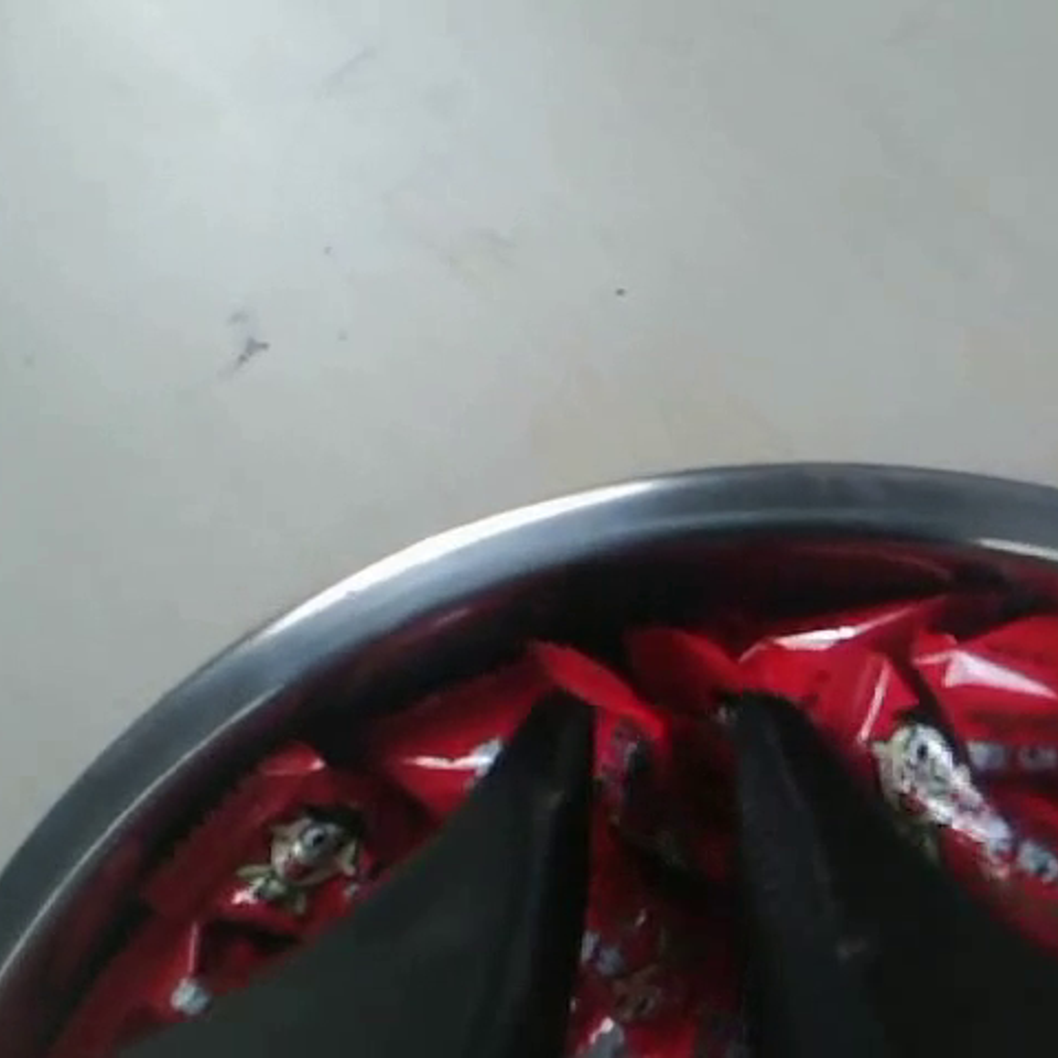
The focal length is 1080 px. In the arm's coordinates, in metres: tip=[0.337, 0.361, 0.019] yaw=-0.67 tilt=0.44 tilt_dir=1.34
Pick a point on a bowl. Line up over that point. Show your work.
Bowl: pixel (768, 538)
Going straight down, the gripper lands at: (676, 753)
Gap right in the image ≈ 0.012 m
Gap up in the image ≈ 0.026 m
Image right, in the arm's axes = (cos(yaw), sin(yaw)) = (cos(-0.67), sin(-0.67)) = (0.784, -0.621)
Image up, in the arm's axes = (-sin(yaw), cos(yaw)) = (0.621, 0.784)
Move = gap right × image right + gap up × image up = 0.012 × (0.784, -0.621) + 0.026 × (0.621, 0.784) = (0.026, 0.013) m
New position = tip + move = (0.337, 0.361) + (0.026, 0.013) = (0.363, 0.374) m
Distance to move = √(0.026² + 0.013²) = 0.029 m
Lined up already (within 0.02 m)? 0.029 ≥ 0.02, so no
